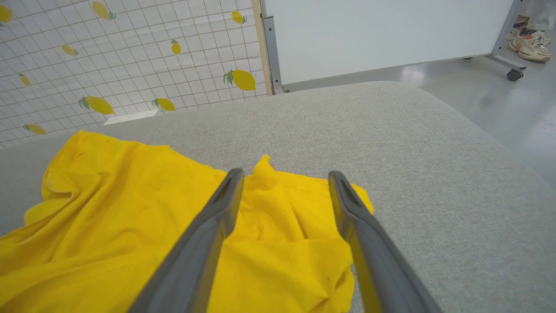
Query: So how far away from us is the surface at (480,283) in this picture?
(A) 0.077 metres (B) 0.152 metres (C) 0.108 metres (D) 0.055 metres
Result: B
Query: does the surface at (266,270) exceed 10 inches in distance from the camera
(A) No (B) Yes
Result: A
